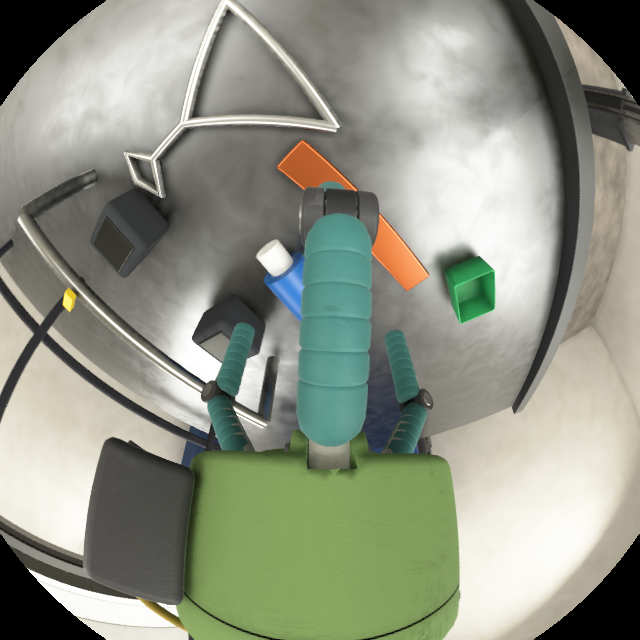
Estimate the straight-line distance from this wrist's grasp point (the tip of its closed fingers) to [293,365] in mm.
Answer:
448

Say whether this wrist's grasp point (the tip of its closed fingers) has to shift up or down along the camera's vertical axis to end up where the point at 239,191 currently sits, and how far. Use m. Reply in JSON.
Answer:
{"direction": "up", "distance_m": 0.165}

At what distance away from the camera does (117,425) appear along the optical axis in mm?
1965

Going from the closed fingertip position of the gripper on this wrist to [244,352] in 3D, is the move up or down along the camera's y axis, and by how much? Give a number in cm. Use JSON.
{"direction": "down", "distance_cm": 3.2}

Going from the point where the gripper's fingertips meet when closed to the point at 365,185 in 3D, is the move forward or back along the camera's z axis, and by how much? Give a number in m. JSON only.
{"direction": "forward", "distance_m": 0.137}

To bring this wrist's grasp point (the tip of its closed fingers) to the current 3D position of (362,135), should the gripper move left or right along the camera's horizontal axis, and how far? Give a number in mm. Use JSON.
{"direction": "right", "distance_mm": 51}

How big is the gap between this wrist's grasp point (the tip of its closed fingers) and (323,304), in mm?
92

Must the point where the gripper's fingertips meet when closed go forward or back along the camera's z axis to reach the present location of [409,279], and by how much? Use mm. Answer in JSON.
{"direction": "forward", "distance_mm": 221}

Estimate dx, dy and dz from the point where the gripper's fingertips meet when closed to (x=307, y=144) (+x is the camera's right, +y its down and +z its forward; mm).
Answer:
(-16, -193, 88)

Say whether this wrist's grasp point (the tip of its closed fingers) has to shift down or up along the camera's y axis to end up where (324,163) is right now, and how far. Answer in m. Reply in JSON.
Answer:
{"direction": "up", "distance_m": 0.175}

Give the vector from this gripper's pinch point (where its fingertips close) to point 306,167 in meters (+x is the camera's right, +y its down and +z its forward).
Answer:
(-0.018, -0.172, 0.108)

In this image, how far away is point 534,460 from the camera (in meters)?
1.43

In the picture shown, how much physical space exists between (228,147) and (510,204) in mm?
431

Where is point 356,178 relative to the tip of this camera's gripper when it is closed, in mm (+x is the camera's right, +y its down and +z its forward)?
(46, -172, 131)

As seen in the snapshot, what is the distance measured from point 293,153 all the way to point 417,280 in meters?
0.27

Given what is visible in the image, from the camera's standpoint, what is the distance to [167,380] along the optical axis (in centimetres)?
66.5

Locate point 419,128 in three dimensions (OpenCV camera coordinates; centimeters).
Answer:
(12.6, -24.2, 20.3)

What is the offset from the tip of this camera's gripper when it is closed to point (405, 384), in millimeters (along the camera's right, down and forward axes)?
(45, 48, -12)

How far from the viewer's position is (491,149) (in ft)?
0.66
